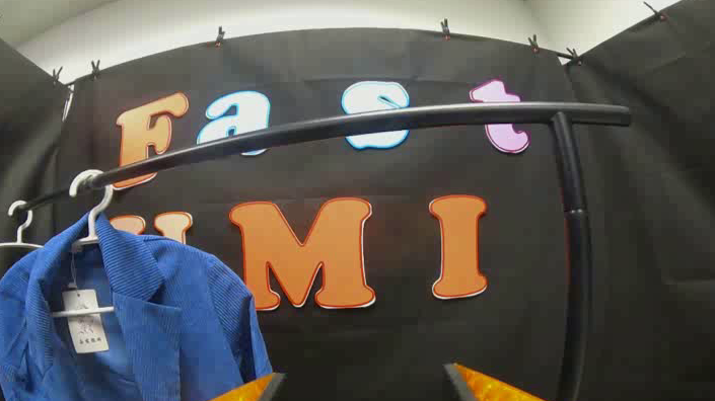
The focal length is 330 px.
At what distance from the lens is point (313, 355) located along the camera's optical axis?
771mm

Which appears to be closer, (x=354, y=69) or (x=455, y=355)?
(x=455, y=355)

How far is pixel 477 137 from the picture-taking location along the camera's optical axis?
91.9cm

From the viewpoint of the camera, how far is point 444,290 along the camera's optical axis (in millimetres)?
819

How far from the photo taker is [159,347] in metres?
0.300

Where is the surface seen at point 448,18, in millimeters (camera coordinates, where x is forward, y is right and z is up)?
(1142, 380, 889)

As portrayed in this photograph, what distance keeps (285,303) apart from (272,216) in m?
0.263

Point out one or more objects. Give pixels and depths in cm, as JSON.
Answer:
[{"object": "jacket", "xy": [130, 348], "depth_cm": 27.0}]

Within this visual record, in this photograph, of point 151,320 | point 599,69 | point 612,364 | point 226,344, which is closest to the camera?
point 151,320

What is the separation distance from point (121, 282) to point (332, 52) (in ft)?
3.278

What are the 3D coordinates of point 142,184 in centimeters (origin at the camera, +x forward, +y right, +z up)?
(82.7, -64.5, 7.3)

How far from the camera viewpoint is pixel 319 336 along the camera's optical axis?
2.565ft

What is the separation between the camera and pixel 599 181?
91.3 centimetres

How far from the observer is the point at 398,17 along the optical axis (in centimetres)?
111.6

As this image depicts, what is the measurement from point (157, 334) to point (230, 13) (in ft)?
4.359

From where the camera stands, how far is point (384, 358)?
0.781 metres

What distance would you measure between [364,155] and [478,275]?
0.491 meters

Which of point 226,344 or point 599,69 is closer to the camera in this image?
point 226,344
